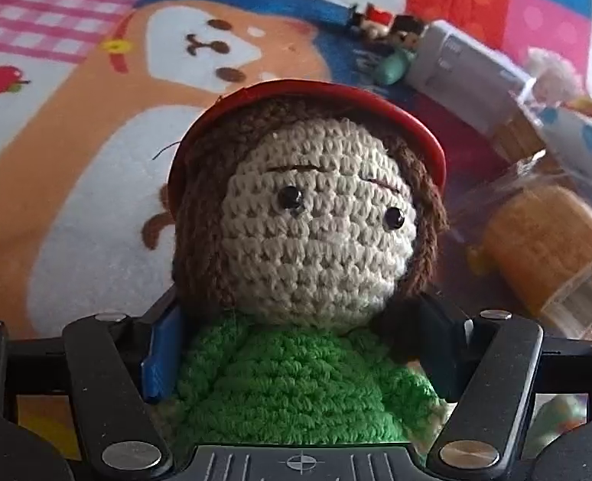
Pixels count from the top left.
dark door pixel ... Not in this picture
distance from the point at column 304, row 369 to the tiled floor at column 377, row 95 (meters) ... Not found
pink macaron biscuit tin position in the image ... Not visible
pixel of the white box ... column 466, row 75
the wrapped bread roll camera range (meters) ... 0.231
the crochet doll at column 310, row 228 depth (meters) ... 0.118
